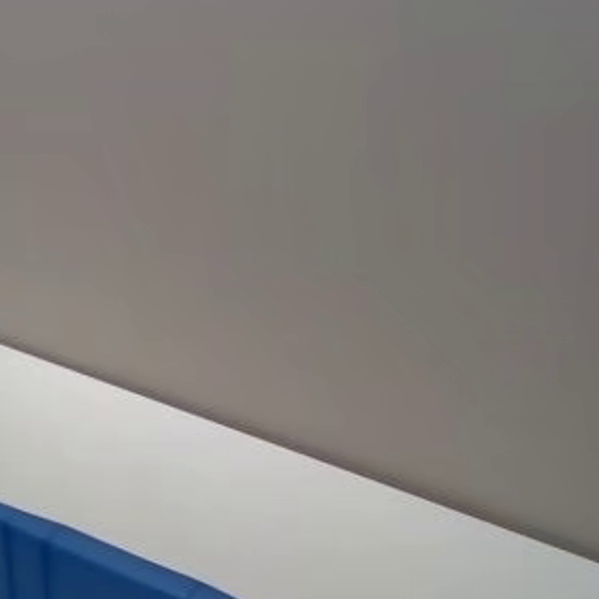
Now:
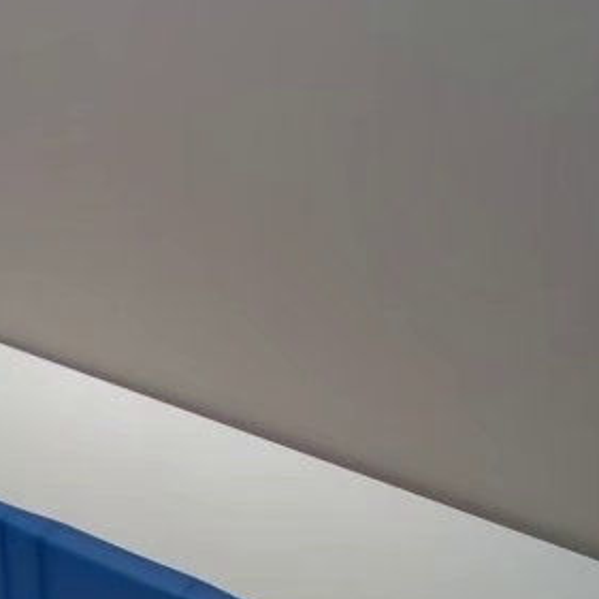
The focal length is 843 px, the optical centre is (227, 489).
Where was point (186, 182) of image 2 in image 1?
[190, 184]
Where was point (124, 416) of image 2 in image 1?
[127, 418]
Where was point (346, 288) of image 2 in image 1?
[349, 291]
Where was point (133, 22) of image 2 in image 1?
[137, 25]
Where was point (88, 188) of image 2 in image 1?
[91, 191]
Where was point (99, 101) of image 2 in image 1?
[102, 104]
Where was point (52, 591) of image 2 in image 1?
[56, 594]
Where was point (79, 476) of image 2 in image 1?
[83, 478]
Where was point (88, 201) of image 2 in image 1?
[91, 203]
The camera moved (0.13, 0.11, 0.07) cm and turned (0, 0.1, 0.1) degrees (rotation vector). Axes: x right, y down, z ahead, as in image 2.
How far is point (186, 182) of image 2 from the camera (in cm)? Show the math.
Same point in image 1: (190, 184)
Lens distortion: small
Without the rotation = (190, 184) rotated by (0, -0.1, -0.1) degrees = (188, 184)
Disparity in x = 188 - 186 = 2 px, too small to triangulate
Estimated depth ≈ 56.0 cm
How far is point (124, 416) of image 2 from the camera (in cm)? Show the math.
Same point in image 1: (127, 418)
Lens distortion: small
Without the rotation = (127, 418) rotated by (0, -0.1, -0.1) degrees = (125, 418)
Disparity in y = 418 - 416 = 2 px, too small to triangulate
Estimated depth ≈ 62.3 cm
